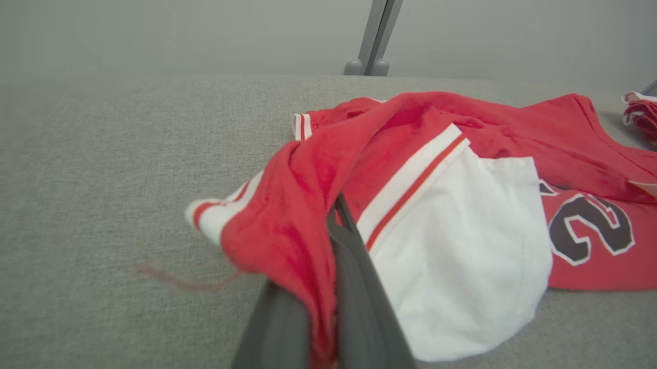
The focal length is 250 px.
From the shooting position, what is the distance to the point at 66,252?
5.01 inches

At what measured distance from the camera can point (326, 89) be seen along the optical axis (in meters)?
0.264

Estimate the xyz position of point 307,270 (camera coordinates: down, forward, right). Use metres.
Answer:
(0.026, 0.069, -0.005)

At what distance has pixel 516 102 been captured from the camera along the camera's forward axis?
0.310m

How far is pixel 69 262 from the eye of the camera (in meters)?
0.125

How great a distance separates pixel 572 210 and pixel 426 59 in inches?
21.84

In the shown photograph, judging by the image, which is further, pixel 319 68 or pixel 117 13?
pixel 319 68

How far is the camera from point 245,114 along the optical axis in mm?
220

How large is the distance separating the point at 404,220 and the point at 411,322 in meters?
0.049

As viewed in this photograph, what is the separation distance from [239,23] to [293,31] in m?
0.100

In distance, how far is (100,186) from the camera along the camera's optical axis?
0.155 meters

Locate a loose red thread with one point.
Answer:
[180, 279]

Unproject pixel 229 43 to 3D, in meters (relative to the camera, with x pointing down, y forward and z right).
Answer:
(-0.262, 0.485, -0.191)

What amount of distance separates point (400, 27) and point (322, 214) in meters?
0.579

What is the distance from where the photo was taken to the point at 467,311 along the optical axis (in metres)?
0.119

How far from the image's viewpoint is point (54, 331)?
4.17 inches

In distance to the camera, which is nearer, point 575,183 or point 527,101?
point 575,183

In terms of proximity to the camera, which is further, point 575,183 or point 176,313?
point 575,183
